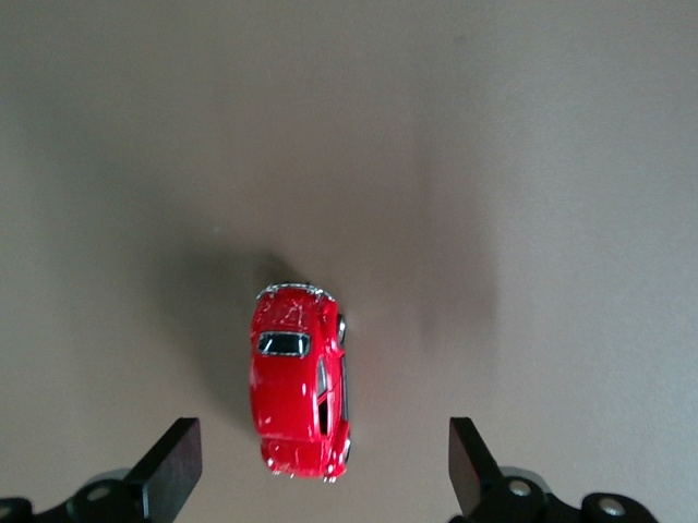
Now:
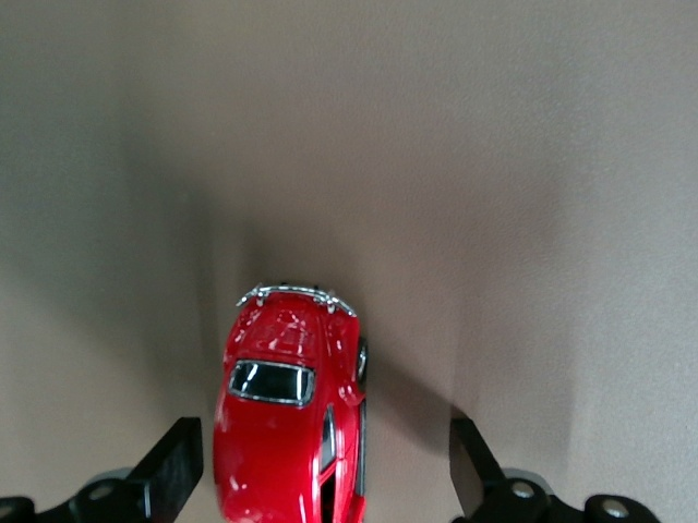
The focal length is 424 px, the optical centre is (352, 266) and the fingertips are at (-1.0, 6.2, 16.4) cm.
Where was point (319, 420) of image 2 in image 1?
[314, 365]
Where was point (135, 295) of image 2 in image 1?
[184, 297]
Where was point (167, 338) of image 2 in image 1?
[207, 325]
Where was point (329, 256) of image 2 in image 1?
[316, 262]
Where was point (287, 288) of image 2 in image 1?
[287, 285]
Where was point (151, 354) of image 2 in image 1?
[196, 337]
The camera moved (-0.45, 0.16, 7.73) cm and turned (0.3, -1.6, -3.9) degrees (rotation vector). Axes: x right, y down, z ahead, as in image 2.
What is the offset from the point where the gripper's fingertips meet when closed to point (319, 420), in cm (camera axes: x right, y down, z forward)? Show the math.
In image 1: (314, 365)
Lens distortion: small
Without the rotation = (314, 365) rotated by (-0.3, 1.6, 3.9) degrees = (319, 365)
Parallax in y = 365 - 420 = -55 px
Pixels from centre = 365 - 266 = 99 px
Depth = (focal length · move down - pixels from centre · move ahead) / parallax = (424 · 0.16 - 99 · 7.73) / (-55) = (67.84 - 765.27) / (-55) = -697.43 / (-55) = 12.7 cm
Right of the camera = (x - centre x) · depth / focal length = (319 - 352) · 12.7 / 424 = -1.0 cm
Down from the camera = (y - centre y) · depth / focal length = (420 - 266) · 12.7 / 424 = 4.6 cm
From the fingertips = (right, down, depth) - fingertips = (-1.0, 4.6, 12.7) - (-1.0, 6.2, 16.4) = (0.0, -1.6, -3.7) cm
Between the fingers? no
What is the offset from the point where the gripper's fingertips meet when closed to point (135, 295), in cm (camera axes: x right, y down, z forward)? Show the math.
In image 1: (184, 297)
Lens distortion: small
Without the rotation = (184, 297) rotated by (-0.3, 1.6, 3.9) degrees = (196, 288)
Parallax in x = 196 - 135 = 61 px
Pixels from centre = 196 - 352 = -156 px
Depth = (focal length · move right - pixels from centre · move ahead) / parallax = (424 · (-0.45) - (-156) · 7.73) / 61 = (-190.8 - (-1205.88)) / 61 = 1015.08 / 61 = 16.6 cm
Right of the camera = (x - centre x) · depth / focal length = (135 - 352) · 16.6 / 424 = -8.5 cm
Down from the camera = (y - centre y) · depth / focal length = (295 - 266) · 16.6 / 424 = 1.1 cm
From the fingertips = (right, down, depth) - fingertips = (-8.5, 1.1, 16.6) - (-1.0, 6.2, 16.4) = (-7.5, -5.1, 0.2) cm
Between the fingers? no
